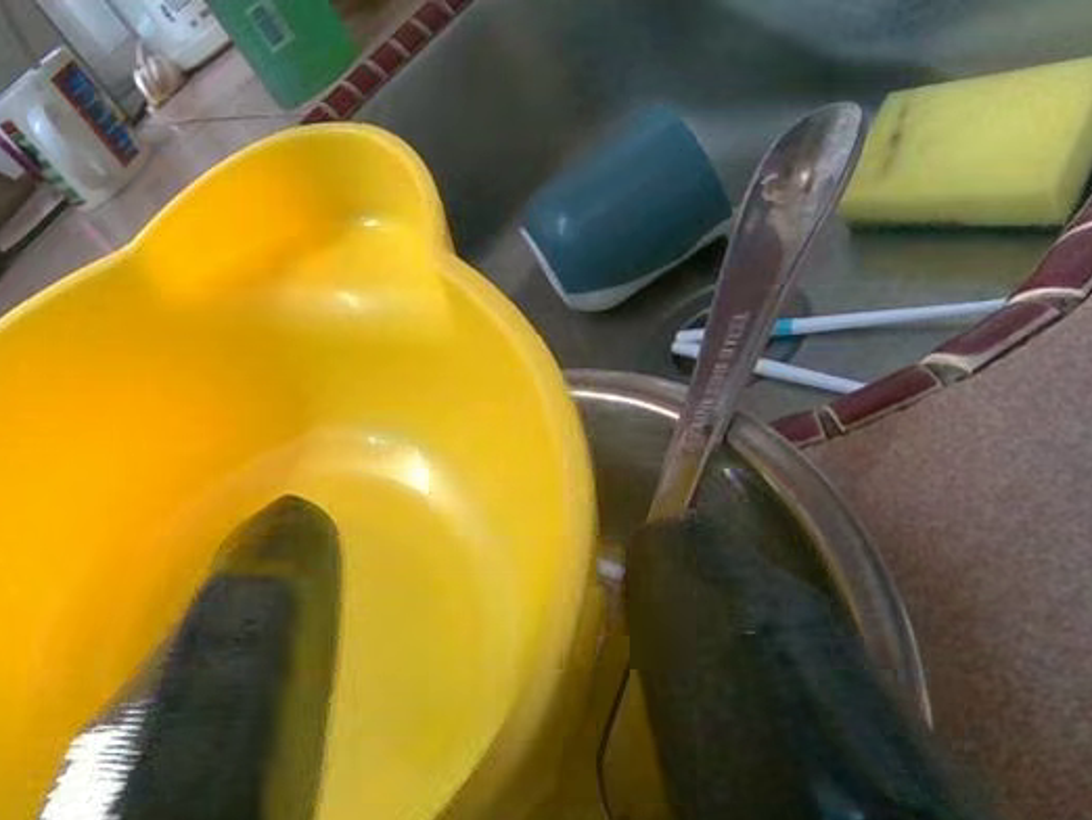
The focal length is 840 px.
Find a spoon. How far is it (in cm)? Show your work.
Position in the image: (764, 270)
Edges: (663, 462), (837, 103)
Size in the image = √((837 − 663)² + (462 − 103)²) = 399 px
Real size ≈ 7.3 cm
Depth = focal length × real size ÷ size in the image = 840 × 7.3 ÷ 399 = 15.4 cm
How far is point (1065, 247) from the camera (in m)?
0.155
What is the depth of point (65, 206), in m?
0.724
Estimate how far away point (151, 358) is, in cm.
15.4
